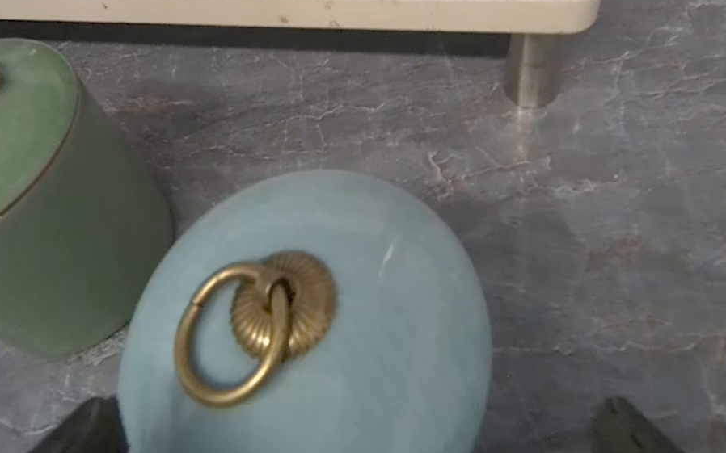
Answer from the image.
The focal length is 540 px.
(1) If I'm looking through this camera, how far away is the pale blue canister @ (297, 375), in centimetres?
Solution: 10.6 centimetres
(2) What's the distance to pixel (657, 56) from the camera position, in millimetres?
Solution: 250 millimetres
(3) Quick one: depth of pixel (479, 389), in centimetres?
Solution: 10.8 centimetres
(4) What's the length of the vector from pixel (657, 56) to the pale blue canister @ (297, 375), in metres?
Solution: 0.231 metres
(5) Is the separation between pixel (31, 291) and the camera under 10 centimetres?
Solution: no
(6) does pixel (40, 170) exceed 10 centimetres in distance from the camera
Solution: yes
